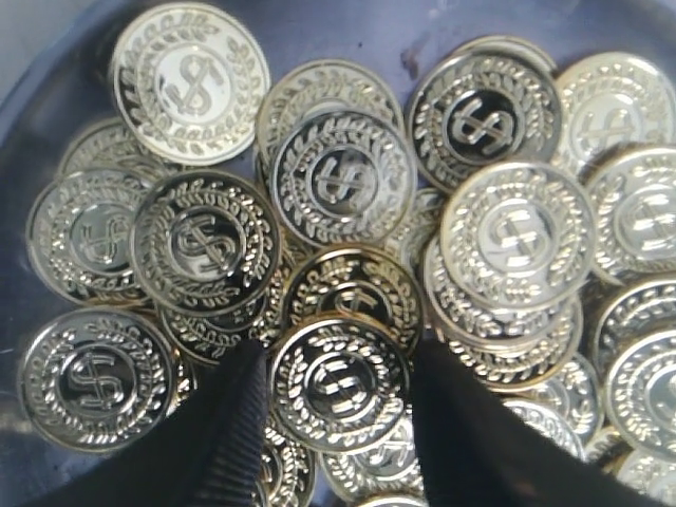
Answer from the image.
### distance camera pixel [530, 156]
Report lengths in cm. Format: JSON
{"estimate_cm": 11.9}

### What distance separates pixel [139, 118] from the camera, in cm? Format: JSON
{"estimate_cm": 11.5}

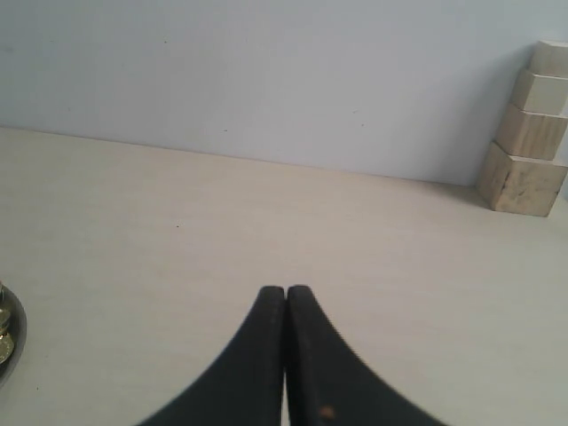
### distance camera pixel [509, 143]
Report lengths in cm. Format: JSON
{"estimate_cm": 61.7}

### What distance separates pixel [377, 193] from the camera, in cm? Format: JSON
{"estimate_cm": 64.3}

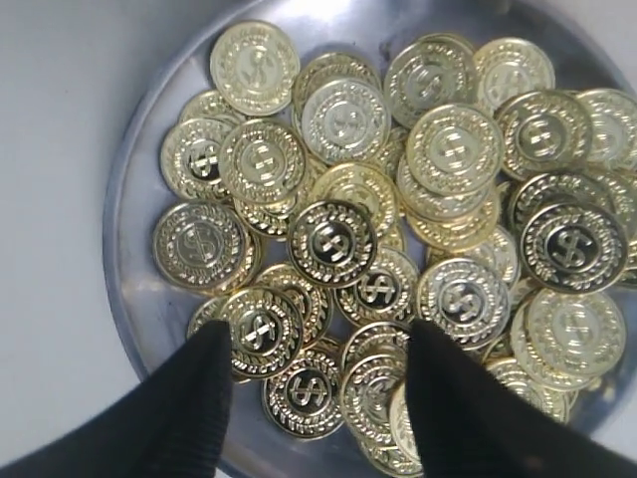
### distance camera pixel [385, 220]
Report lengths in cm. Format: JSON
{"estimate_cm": 18.8}

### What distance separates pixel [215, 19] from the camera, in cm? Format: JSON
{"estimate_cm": 18.5}

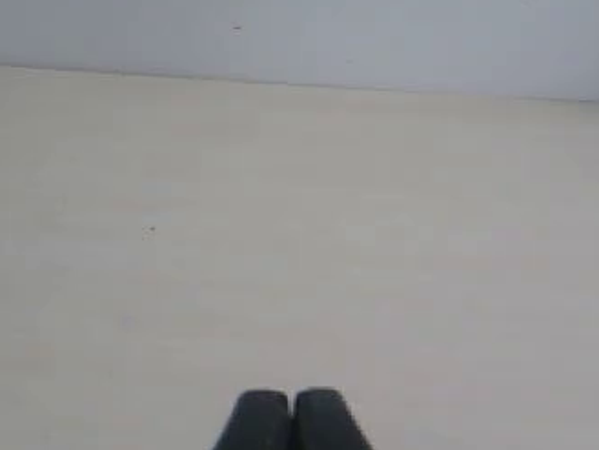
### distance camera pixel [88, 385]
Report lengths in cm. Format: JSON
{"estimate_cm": 40.4}

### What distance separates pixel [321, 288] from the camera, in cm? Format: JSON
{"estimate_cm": 46.8}

